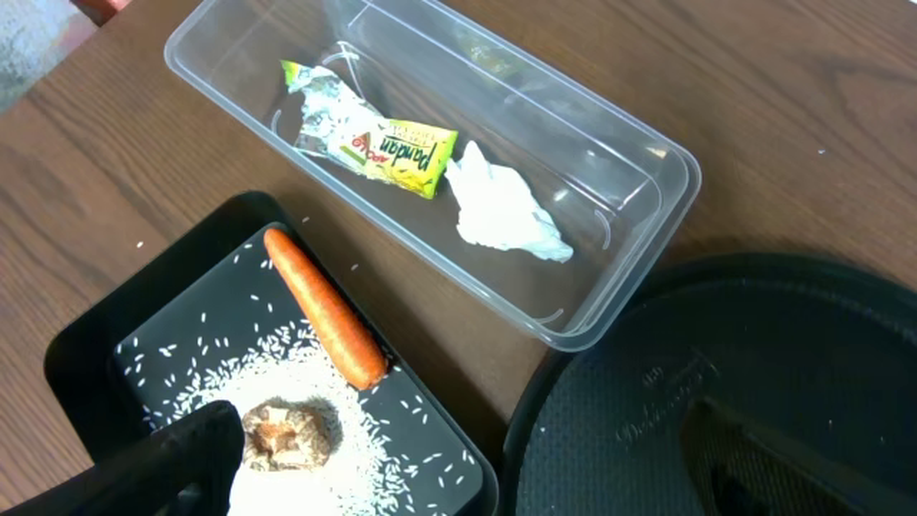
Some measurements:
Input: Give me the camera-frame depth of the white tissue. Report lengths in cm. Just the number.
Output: 31.3
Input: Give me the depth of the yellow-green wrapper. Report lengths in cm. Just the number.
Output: 34.5
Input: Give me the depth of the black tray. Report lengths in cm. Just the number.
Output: 32.5
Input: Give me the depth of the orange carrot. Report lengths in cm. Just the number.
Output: 31.5
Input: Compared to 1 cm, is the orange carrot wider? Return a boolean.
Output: true
